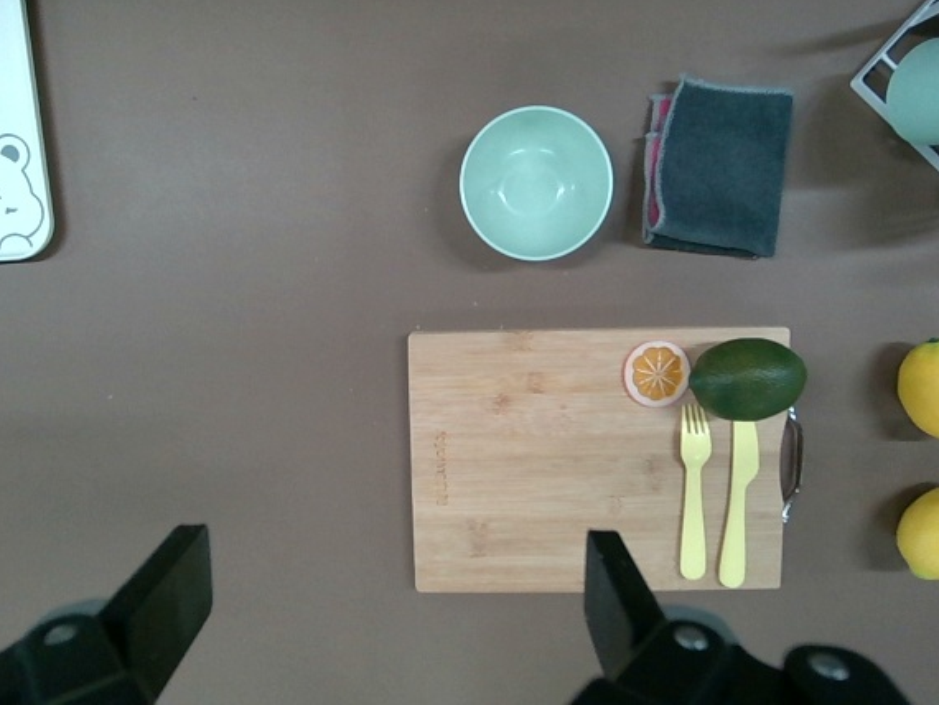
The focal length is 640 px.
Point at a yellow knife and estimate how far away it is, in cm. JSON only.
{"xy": [737, 501], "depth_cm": 55.6}
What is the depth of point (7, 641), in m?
0.612
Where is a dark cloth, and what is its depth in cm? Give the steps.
Pixel: (717, 165)
Edge pixels: (703, 251), (724, 86)
Size in the image = sqrt((724 - 703)^2 + (251 - 86)^2) = 166 px
Real size ≈ 13.9 cm
Depth = focal length * real size / size in the image = 640 * 13.9 / 166 = 53.6 cm
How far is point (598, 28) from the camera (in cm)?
53.8
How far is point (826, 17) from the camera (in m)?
0.530
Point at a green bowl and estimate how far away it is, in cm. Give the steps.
Pixel: (534, 182)
Edge pixels: (537, 106), (537, 261)
Size in the image = 261 - 106 = 155 px
Real size ≈ 12.2 cm
Depth = focal length * real size / size in the image = 640 * 12.2 / 155 = 50.4 cm
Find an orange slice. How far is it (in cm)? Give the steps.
Pixel: (656, 373)
Edge pixels: (656, 341), (656, 407)
Size in the image = 407 - 341 = 66 px
Real size ≈ 5.7 cm
Depth = focal length * real size / size in the image = 640 * 5.7 / 66 = 55.3 cm
